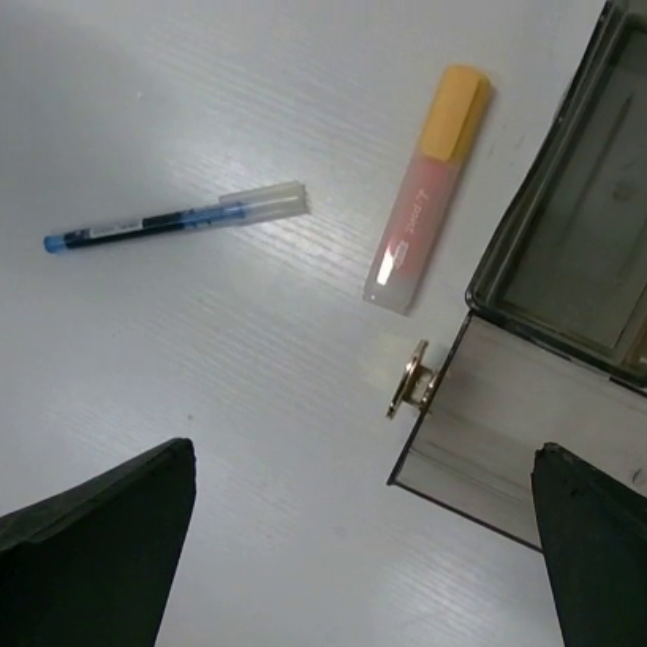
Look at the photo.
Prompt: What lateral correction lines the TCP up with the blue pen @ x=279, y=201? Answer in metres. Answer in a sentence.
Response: Compared with the fingertips, the blue pen @ x=279, y=201 sits off to the side by 0.049 metres left.

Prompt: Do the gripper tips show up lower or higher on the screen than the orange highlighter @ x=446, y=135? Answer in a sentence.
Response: In the picture, the gripper tips appear lower than the orange highlighter @ x=446, y=135.

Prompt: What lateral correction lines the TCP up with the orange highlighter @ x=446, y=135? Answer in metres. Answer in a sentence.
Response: Compared with the fingertips, the orange highlighter @ x=446, y=135 sits off to the side by 0.033 metres right.

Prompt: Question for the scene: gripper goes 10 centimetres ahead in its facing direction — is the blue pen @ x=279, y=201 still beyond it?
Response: yes

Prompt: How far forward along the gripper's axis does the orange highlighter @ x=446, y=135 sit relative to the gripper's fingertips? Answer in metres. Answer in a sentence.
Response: Moving straight along its axis, the tool tip reaches the level of the orange highlighter @ x=446, y=135 after 0.187 metres.

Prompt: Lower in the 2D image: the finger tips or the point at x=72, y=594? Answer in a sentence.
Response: The point at x=72, y=594 is lower in the 2D image.

